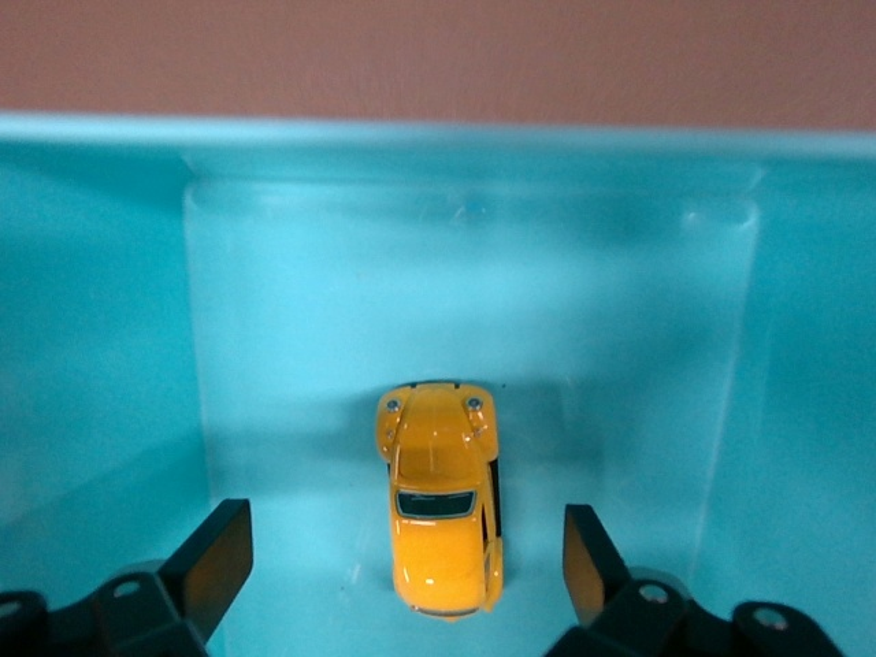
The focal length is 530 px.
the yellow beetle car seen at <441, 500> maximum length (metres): 0.094
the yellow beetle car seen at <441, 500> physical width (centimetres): 4.3
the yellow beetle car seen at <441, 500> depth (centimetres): 19.8
